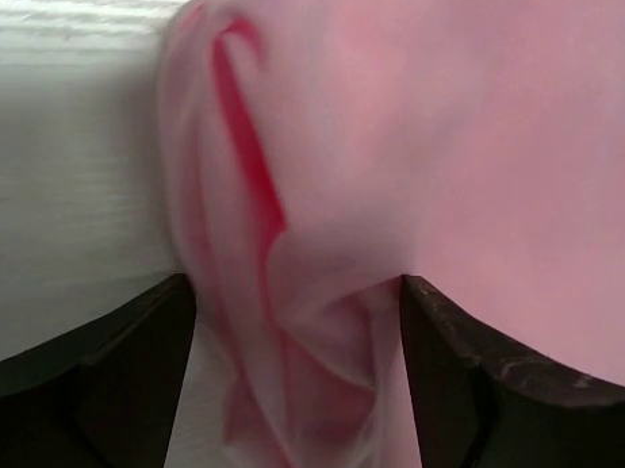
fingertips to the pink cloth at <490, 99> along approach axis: 1.9in
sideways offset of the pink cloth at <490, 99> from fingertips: right: 2.3in
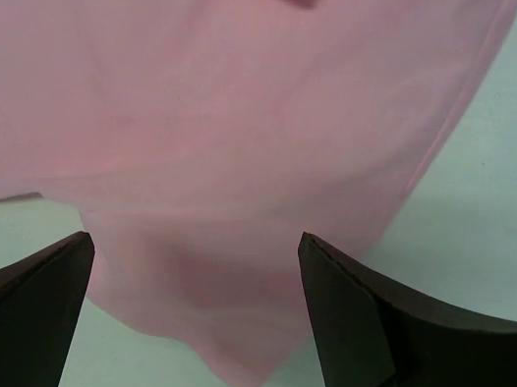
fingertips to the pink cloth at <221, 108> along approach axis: 3.7in
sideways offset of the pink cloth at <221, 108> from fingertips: right: 0.4in
